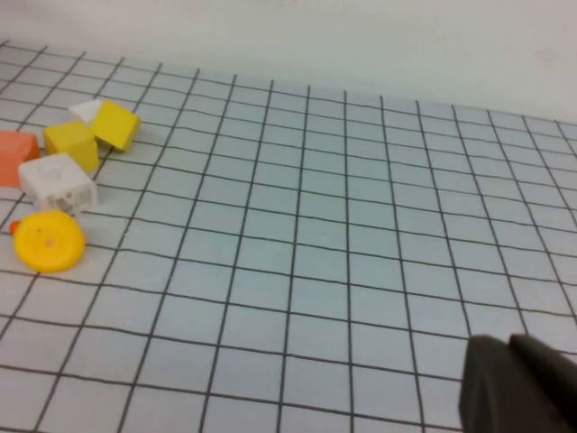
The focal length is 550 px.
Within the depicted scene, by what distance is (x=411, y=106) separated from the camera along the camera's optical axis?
0.72 metres

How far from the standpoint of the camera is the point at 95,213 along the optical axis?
0.48m

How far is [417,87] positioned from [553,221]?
0.806 feet

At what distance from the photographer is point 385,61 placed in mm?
692

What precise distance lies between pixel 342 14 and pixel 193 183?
0.29 m

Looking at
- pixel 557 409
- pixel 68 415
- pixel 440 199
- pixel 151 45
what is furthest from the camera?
pixel 151 45

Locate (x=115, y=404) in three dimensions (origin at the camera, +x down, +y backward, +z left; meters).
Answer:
(0.113, -0.352, 0.109)

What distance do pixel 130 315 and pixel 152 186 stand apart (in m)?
0.15

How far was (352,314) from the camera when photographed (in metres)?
0.44

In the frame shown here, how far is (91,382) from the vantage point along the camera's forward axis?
361 mm

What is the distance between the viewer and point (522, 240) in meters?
0.55

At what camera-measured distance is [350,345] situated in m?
0.42

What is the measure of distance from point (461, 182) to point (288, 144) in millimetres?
195

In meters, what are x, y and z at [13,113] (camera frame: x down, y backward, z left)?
(-0.118, -0.567, 0.280)

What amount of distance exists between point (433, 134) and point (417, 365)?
13.75 inches

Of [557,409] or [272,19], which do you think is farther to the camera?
[272,19]

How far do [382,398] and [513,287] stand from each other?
7.35 inches

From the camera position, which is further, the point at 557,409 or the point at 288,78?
the point at 288,78

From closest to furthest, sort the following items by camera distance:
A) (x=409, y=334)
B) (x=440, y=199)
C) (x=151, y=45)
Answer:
(x=409, y=334), (x=440, y=199), (x=151, y=45)

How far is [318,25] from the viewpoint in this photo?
0.67m

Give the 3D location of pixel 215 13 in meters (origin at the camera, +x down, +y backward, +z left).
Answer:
(-0.259, -0.664, 0.087)

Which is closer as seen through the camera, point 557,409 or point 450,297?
point 557,409

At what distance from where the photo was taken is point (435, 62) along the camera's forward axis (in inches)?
27.16
